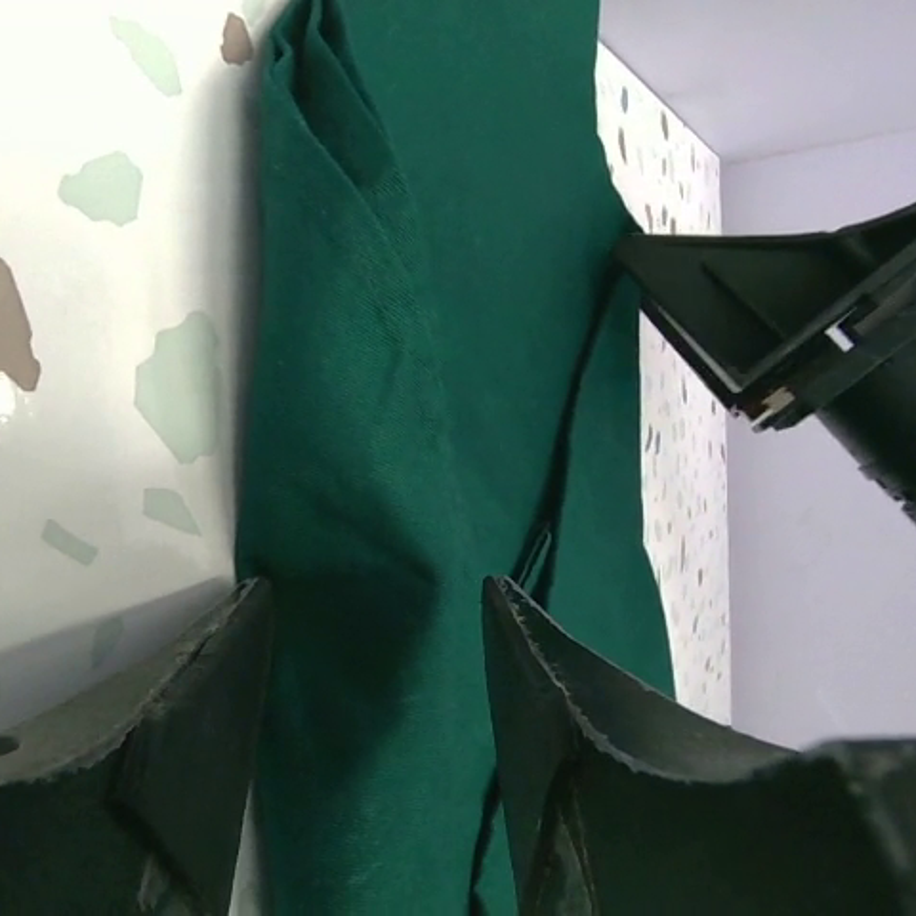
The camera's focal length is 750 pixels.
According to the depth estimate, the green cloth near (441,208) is twenty-one centimetres from the camera.
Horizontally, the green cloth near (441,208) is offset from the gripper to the right.
